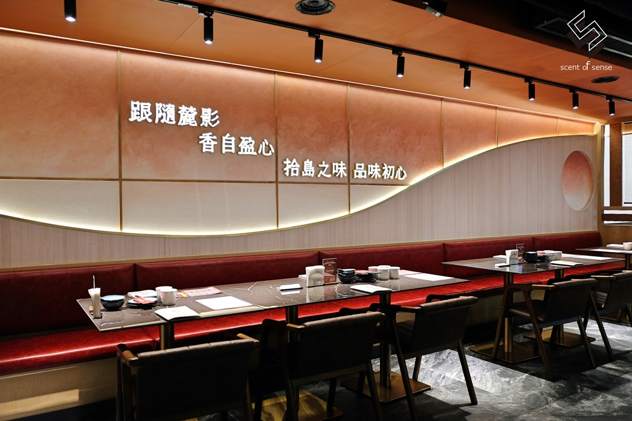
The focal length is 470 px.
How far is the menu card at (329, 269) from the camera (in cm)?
313.5
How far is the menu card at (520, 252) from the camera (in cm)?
415.5
